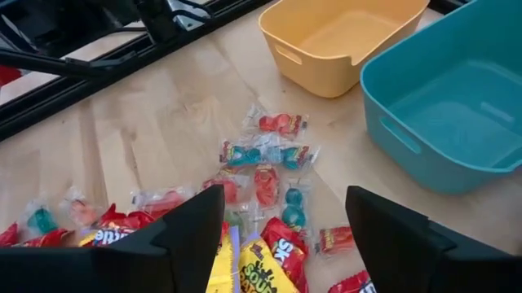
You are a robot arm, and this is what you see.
Which way in the image should the gripper move, vertically, to close in on the smooth teal plastic bin at [441, 82]? Reply with up or down.
up

Direction to move the smooth teal plastic bin at [441, 82] so it's aligned with the gripper (right/left, image frame)?
left

Seen in the photo, is the yellow packet at [263, 279] positioned left or right of the smooth teal plastic bin at [441, 82]?
left

To bring the red packet at [357, 280] over to the smooth teal plastic bin at [441, 82], does the robot need to move it down or up in the image?
up

To back the gripper away from the red packet at [357, 280] along the image's horizontal axis, should it move left or right?
left

To get the yellow packet at [263, 279] to the smooth teal plastic bin at [441, 82], which way does it have to go in the frame: down or up?
up

Would the gripper fingertips undershoot the red packet at [357, 280] given a forward move of 2 inches? Write 1 for yes and 0 for no.
1

